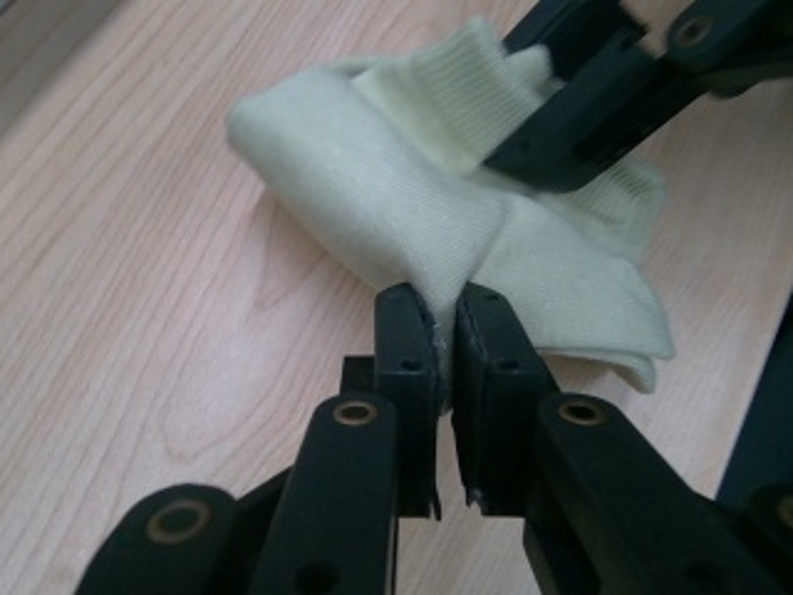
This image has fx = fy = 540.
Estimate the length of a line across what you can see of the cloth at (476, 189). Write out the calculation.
Physical span ≈ 8.5 cm
Endpoints: (349, 62), (654, 367)
Span in the image = sqrt((654 - 349)^2 + (367 - 62)^2) = 431 px
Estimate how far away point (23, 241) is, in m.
0.138
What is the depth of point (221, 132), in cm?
15.0
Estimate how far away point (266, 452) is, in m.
0.132
